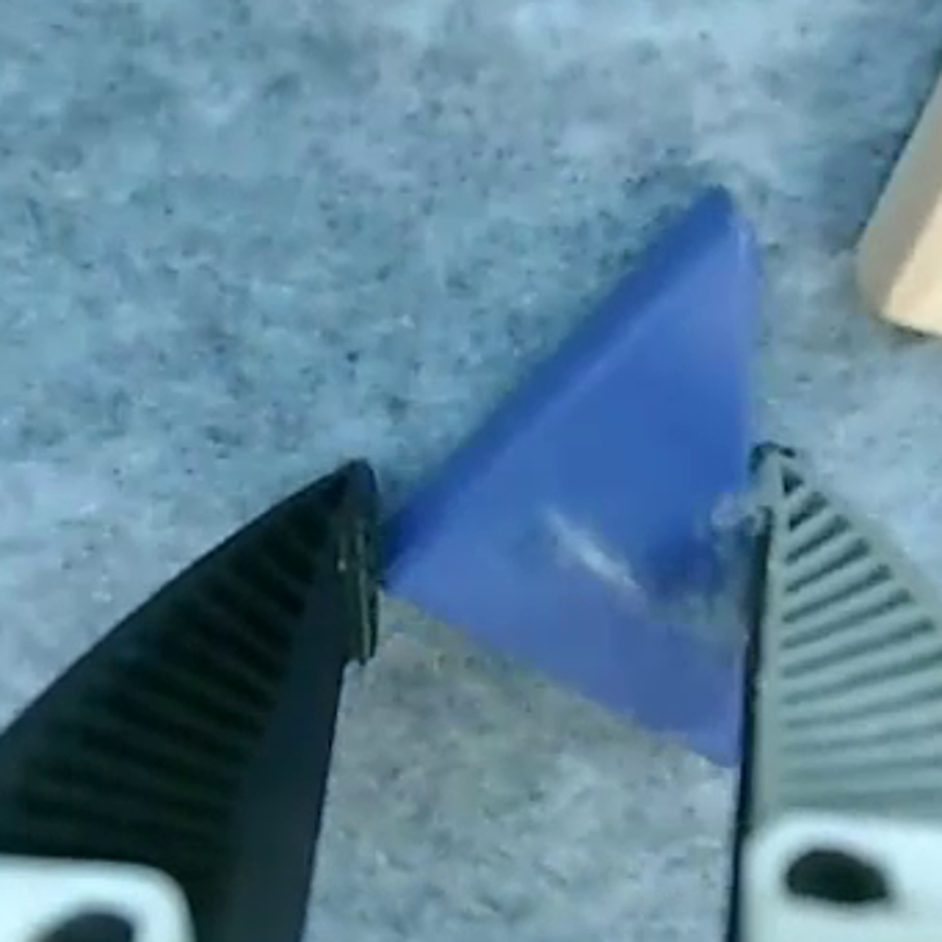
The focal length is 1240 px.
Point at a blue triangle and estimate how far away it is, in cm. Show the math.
Pixel: (559, 537)
Edge pixels: (442, 464), (745, 477)
Size in pixels = sqrt((745 - 442)^2 + (477 - 464)^2) = 303 px
Real size ≈ 2.7 cm
Depth = focal length * real size / size in pixels = 1240 * 2.7 / 303 = 11.0 cm
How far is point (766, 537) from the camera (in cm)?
11.0
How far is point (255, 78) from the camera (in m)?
0.098
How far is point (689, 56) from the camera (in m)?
0.097
